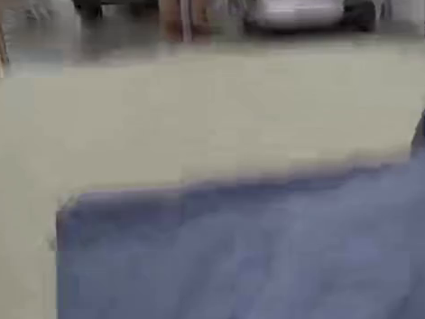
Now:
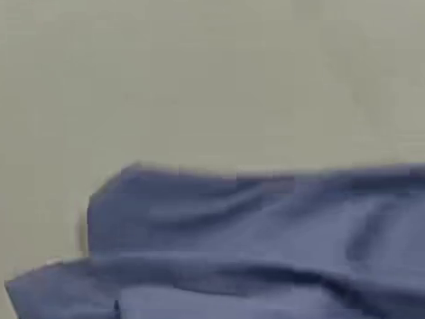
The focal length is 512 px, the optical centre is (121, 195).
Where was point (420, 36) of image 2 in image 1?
[327, 97]
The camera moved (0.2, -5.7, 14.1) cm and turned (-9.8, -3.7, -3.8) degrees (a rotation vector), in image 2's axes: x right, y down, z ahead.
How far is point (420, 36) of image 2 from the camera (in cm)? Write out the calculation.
Match in image 1: (327, 97)
Lens distortion: too large to triangulate
Depth ≈ 60.1 cm
